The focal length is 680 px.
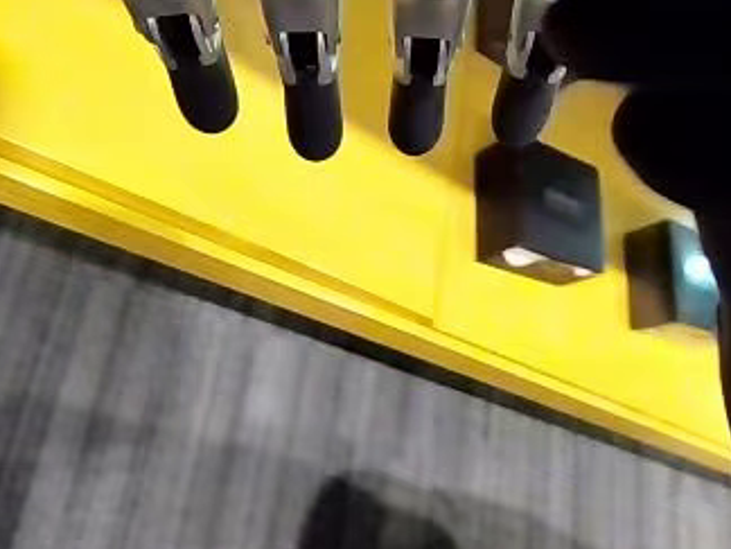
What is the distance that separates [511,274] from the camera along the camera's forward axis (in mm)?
580

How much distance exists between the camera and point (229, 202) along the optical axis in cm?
47.2

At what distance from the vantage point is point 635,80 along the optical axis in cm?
6.2

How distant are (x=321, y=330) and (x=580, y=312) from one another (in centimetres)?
26.5

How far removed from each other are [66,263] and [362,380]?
299 millimetres

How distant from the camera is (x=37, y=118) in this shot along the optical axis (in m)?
0.424

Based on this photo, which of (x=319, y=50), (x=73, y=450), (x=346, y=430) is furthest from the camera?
(x=346, y=430)

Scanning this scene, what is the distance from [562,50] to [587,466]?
88.1 cm

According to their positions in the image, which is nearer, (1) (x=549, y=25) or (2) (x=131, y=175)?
(1) (x=549, y=25)

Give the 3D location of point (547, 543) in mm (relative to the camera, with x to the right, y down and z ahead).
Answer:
(215, 316, 807)

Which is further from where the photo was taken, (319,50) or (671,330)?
(671,330)

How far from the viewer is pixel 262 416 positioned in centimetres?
67.2

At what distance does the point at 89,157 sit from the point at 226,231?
9.2cm

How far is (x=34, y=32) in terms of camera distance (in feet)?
1.404

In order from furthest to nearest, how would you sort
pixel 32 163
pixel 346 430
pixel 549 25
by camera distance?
pixel 346 430
pixel 32 163
pixel 549 25

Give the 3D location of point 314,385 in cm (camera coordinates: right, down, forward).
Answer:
(-4.9, 11.0, 70.4)

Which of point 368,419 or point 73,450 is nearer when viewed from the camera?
point 73,450

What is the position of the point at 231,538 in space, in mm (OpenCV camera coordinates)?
(-115, 231, 637)

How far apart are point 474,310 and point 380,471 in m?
0.247

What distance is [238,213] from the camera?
0.474 metres

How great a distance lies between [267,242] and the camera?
0.482m

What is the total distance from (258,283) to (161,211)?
0.265 ft

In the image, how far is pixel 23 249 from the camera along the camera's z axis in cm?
60.3
